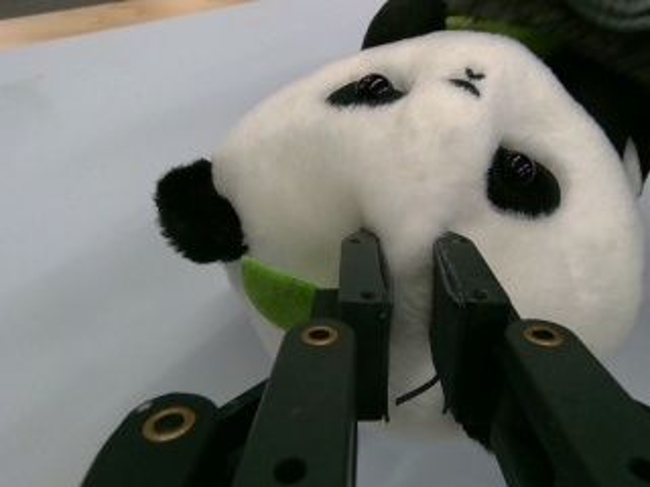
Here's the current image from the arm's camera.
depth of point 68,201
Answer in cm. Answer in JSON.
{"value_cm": 22.5}
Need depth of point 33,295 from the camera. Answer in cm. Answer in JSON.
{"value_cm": 19.2}
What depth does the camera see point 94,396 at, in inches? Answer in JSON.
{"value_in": 6.7}
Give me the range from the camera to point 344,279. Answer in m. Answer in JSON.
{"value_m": 0.083}
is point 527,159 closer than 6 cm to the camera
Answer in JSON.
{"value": false}
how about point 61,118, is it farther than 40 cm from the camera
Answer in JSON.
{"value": false}
